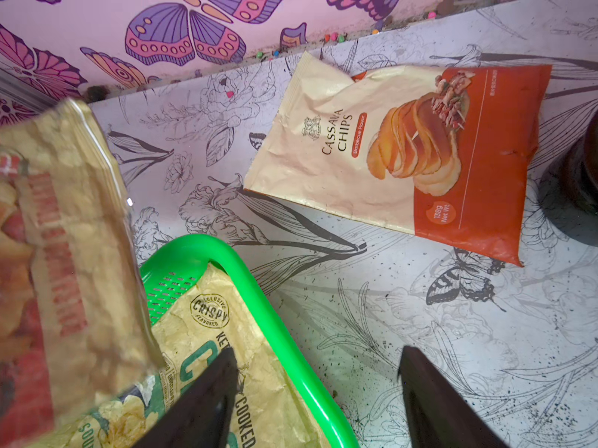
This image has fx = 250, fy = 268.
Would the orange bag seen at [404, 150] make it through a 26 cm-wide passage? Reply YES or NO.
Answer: YES.
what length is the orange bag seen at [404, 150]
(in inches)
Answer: 11.0 in.
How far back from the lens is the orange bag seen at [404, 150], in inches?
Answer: 10.8 in.
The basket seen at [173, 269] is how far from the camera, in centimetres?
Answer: 24.8 cm.
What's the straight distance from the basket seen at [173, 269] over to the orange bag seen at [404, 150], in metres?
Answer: 0.266 m.
